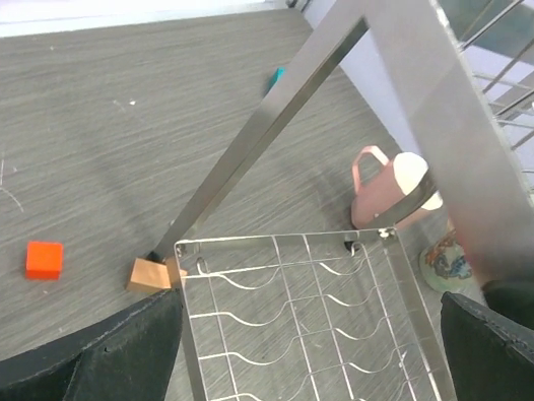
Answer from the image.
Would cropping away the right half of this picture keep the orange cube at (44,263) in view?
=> Yes.
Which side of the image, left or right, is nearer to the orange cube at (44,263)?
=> Left.
